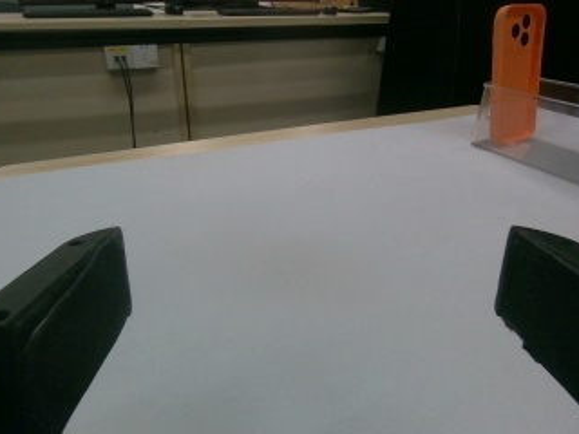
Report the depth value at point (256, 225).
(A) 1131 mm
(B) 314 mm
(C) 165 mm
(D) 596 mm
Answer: (B)
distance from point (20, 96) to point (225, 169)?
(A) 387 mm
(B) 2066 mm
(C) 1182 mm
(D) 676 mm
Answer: (C)
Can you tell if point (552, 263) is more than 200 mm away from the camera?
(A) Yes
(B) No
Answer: (B)
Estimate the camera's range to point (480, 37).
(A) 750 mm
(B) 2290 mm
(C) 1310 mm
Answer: (C)
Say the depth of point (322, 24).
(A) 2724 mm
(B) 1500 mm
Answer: (B)
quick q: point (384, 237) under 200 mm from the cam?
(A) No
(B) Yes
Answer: (A)
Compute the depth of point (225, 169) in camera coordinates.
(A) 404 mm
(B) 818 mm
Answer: (A)
